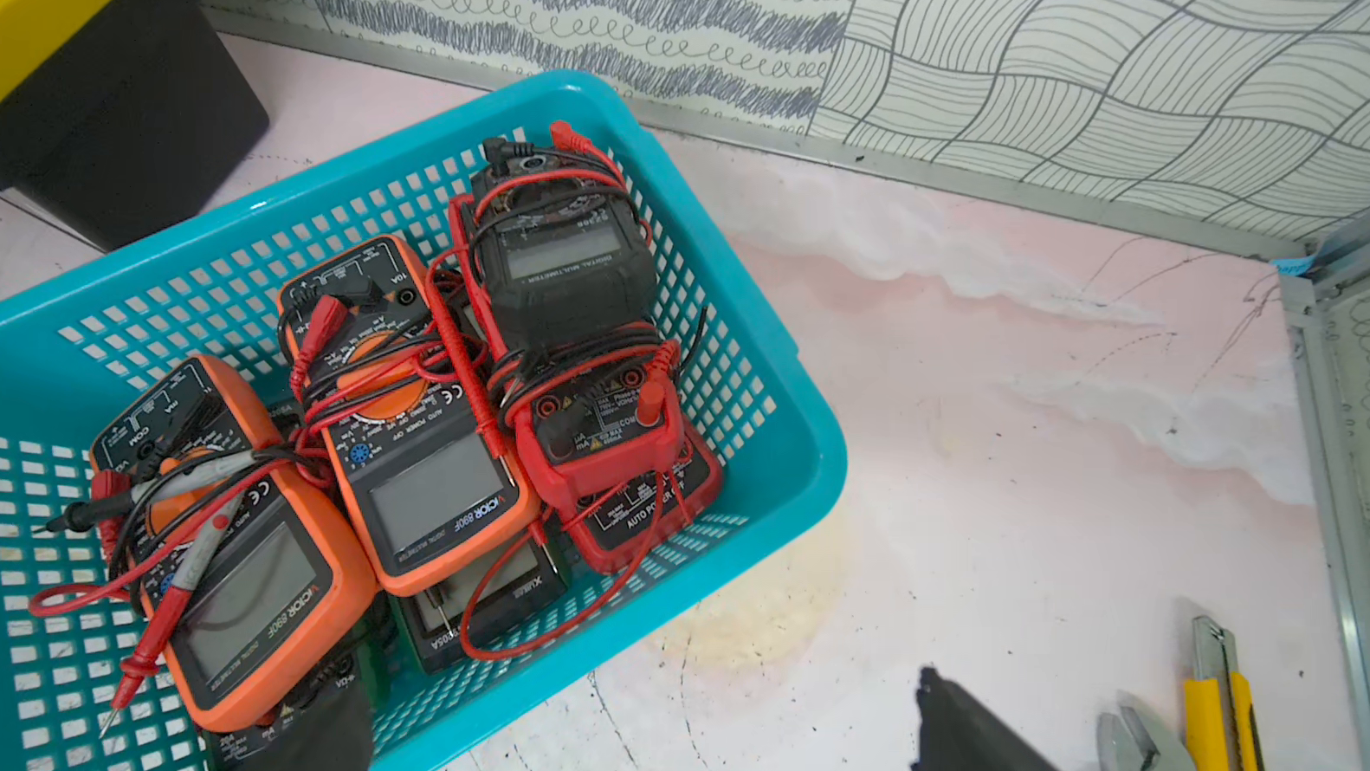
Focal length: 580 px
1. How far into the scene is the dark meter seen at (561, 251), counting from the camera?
0.235 meters
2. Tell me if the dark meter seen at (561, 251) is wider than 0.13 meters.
nope
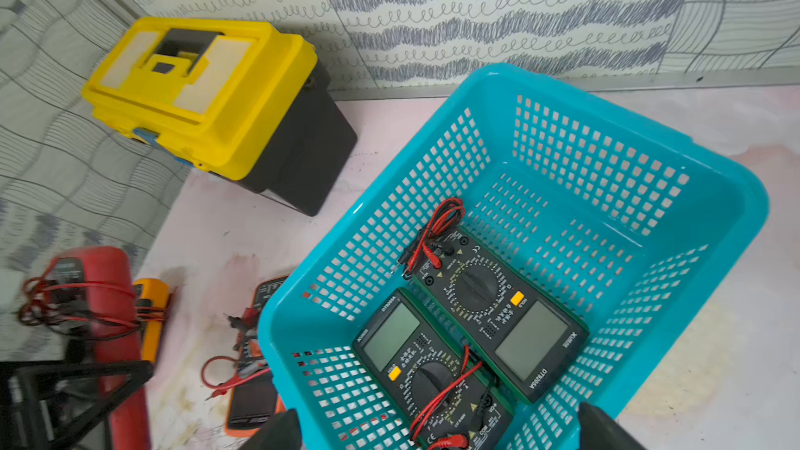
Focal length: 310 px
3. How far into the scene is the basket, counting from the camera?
0.307 meters
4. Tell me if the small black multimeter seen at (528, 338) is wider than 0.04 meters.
yep
